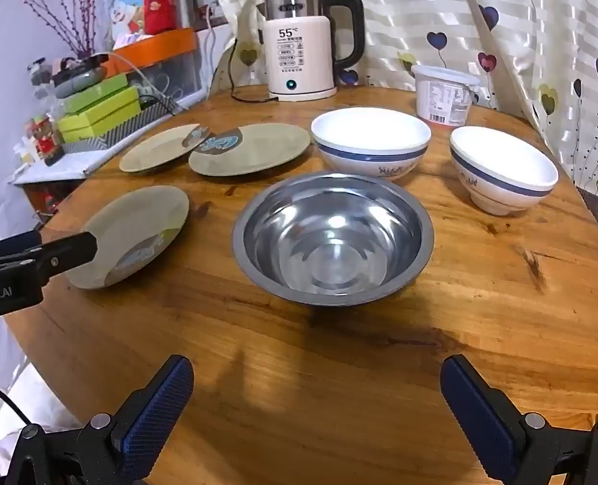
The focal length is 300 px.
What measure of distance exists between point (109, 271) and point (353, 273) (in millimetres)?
211

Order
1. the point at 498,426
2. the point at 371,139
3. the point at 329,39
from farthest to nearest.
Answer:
the point at 329,39 → the point at 371,139 → the point at 498,426

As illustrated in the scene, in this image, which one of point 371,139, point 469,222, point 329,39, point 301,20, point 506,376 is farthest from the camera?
point 329,39

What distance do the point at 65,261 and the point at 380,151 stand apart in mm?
231

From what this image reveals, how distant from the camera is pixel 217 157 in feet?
1.156

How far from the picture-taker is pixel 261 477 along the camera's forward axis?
0.112 m

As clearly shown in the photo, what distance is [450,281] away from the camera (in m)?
0.191

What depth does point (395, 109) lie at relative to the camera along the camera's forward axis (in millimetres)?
480

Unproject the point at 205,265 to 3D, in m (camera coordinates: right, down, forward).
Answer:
(-0.075, 0.017, 0.228)

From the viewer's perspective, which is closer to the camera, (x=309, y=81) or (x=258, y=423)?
(x=258, y=423)

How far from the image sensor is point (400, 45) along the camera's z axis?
545mm

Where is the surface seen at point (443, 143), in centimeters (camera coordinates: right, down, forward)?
(19.8, -14.4, 36.2)

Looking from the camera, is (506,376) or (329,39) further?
(329,39)

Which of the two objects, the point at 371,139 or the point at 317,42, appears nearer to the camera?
the point at 371,139

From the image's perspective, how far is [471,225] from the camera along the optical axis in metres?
0.232

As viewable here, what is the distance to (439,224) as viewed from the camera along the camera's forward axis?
23.7cm

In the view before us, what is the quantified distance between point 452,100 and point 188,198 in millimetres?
399

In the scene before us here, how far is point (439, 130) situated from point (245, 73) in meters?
0.580

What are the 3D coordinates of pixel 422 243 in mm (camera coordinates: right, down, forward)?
(74, 0, 167)

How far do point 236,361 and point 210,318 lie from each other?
3.9 cm

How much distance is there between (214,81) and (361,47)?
0.381 meters

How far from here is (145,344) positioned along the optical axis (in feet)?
0.585

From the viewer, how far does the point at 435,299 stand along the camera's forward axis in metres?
0.181
